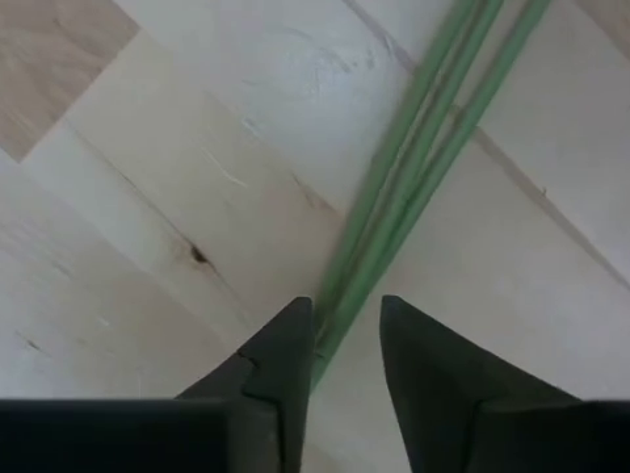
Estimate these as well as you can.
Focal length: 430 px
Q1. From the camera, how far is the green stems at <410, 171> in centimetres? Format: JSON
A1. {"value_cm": 11.6}

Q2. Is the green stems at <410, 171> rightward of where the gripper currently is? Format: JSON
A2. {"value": true}

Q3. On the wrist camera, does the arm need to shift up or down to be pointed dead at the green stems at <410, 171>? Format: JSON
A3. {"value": "up"}

